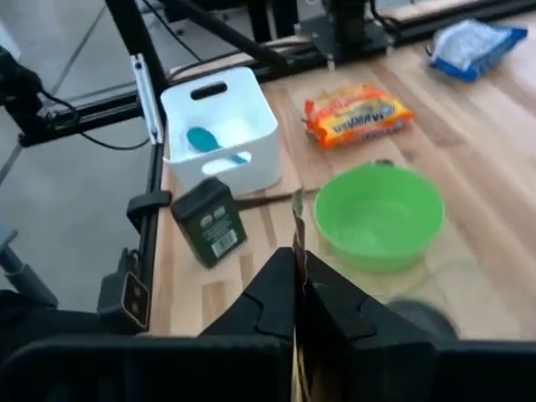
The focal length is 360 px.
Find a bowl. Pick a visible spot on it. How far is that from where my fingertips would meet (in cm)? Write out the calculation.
Where the fingertips would meet: pixel (296, 265), depth ≈ 10.9 cm
Bowl: pixel (379, 211), depth ≈ 39.7 cm
Forward = object depth − fingertip depth = 39.7 − 10.9 = 28.8 cm
Right of the fingertips ≈ 11.9 cm
Down from the fingertips ≈ -1.0 cm
Total distance = √(forward² + right² + down²) = √(28.8² + 11.9² + (-1.0)²) = 31.2 cm
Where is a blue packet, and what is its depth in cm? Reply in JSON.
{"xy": [474, 44], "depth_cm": 52.4}
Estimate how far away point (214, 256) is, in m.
0.387
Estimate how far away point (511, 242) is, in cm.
34.2
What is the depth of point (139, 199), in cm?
49.0
